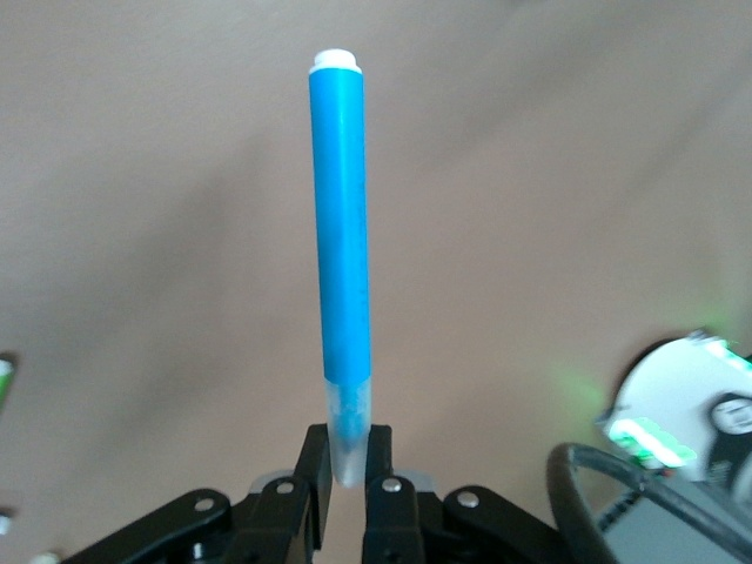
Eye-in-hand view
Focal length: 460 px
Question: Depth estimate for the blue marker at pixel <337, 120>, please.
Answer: 11.7 cm

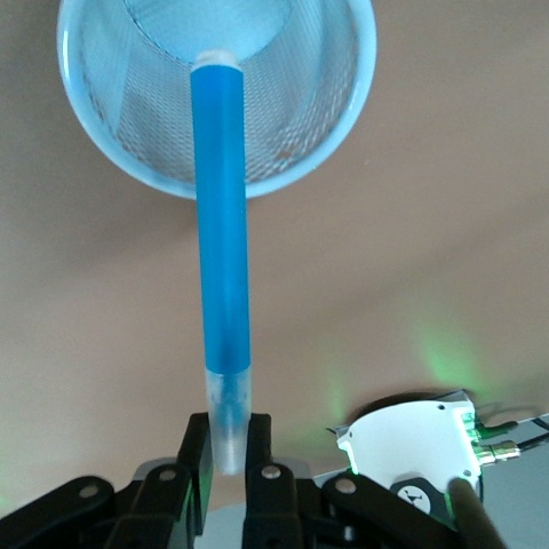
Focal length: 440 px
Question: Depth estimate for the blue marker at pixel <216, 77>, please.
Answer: 11.6 cm

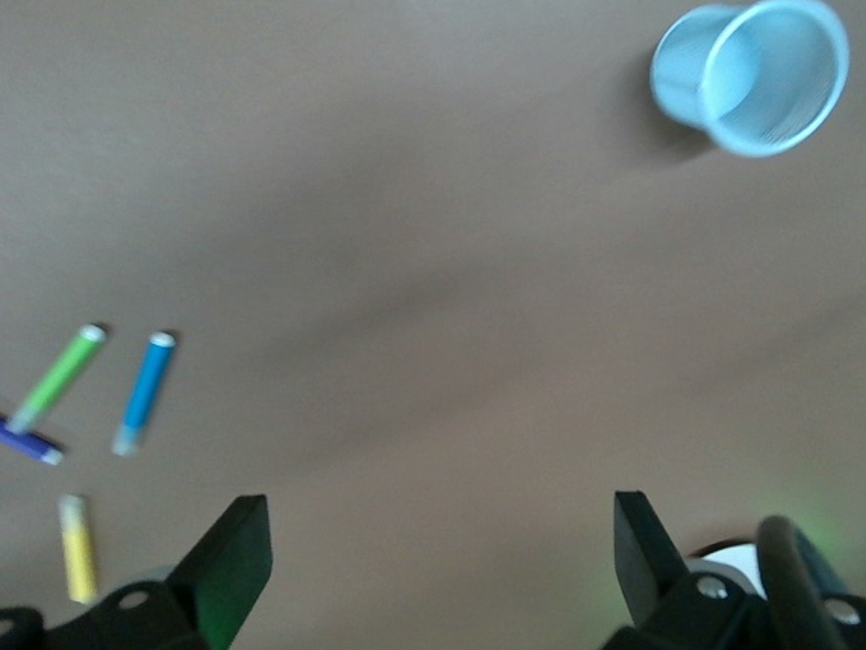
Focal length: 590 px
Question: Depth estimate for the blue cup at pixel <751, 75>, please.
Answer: 43.2 cm

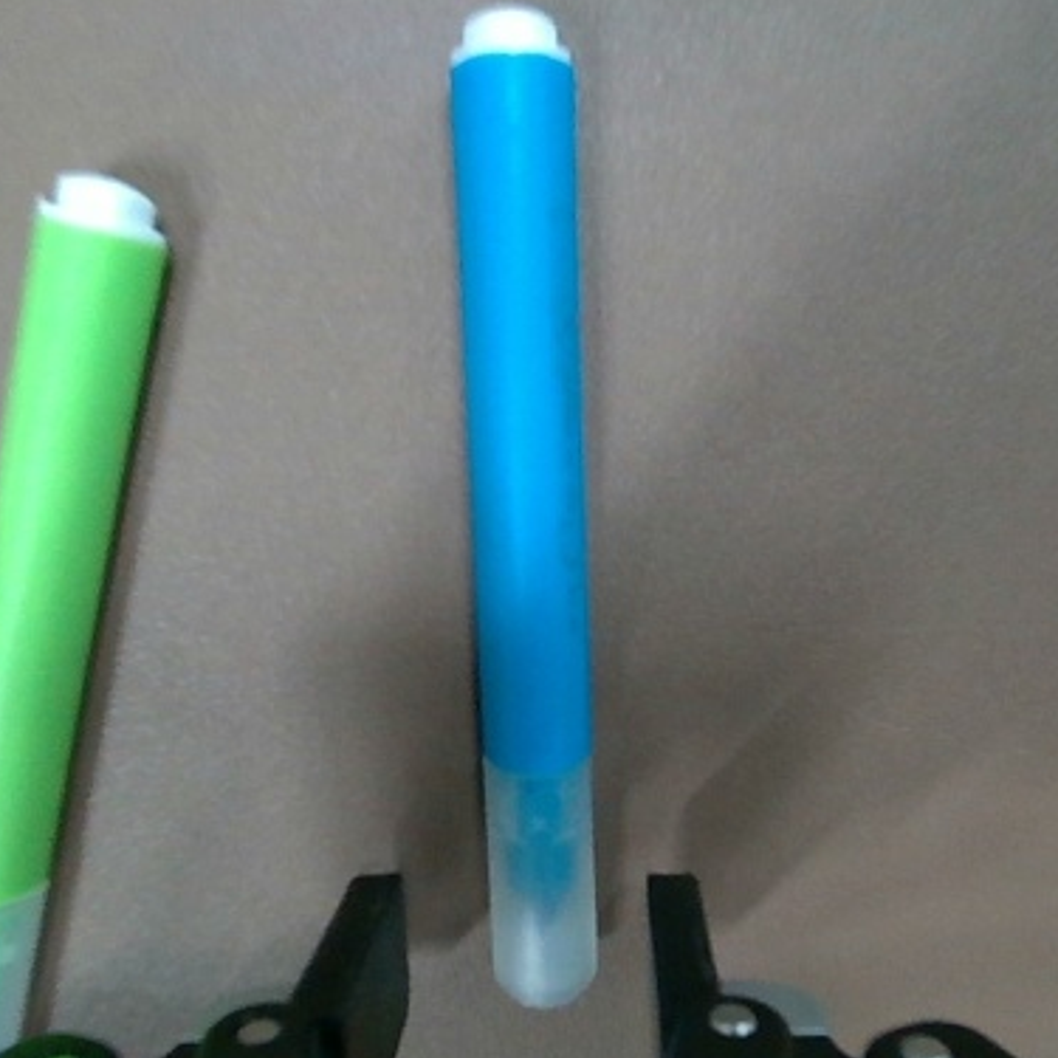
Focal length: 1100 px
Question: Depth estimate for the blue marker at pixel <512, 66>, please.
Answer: 12.4 cm

